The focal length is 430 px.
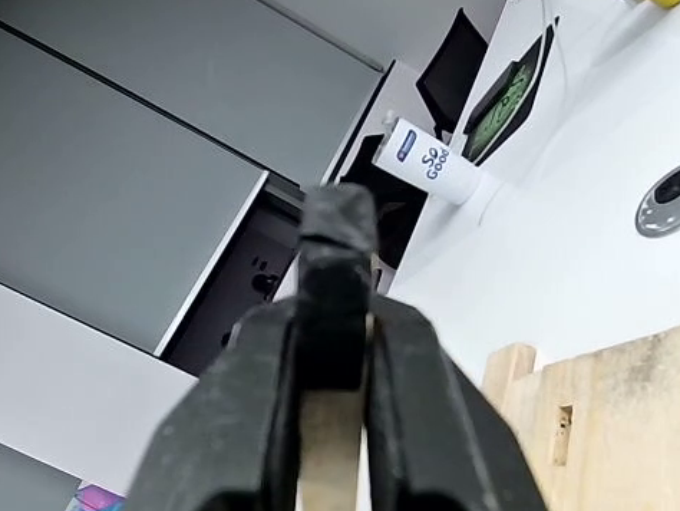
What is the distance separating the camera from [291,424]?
0.069 m

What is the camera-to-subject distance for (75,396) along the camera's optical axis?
1533 millimetres

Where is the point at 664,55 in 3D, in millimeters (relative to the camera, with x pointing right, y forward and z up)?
(297, 427, 182)

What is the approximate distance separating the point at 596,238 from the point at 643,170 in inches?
2.43

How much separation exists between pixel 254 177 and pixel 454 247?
1739 millimetres

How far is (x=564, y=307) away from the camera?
1.155 ft

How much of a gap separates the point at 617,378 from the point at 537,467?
0.069 metres

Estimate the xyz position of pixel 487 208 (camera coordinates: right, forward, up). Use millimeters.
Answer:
(208, 636, 65)

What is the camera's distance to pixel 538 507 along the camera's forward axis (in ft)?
0.170

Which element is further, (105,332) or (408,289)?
(105,332)

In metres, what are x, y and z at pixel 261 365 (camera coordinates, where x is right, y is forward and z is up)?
(-0.013, 0.071, -0.018)

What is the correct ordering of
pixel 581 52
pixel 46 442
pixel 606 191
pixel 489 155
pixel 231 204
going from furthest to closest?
pixel 231 204 → pixel 46 442 → pixel 489 155 → pixel 581 52 → pixel 606 191

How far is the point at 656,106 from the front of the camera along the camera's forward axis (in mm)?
392

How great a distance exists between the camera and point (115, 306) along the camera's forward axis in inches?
71.63

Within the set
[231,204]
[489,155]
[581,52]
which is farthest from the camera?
[231,204]

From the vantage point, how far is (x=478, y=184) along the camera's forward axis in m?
0.739

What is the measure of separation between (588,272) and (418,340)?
0.328m

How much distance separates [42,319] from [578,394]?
1.853 m

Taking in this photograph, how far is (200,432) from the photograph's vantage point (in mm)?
58

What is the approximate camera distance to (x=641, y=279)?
0.295m

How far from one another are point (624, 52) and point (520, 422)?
1.447 ft

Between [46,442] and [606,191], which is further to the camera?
[46,442]

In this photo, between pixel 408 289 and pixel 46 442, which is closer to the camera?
pixel 408 289
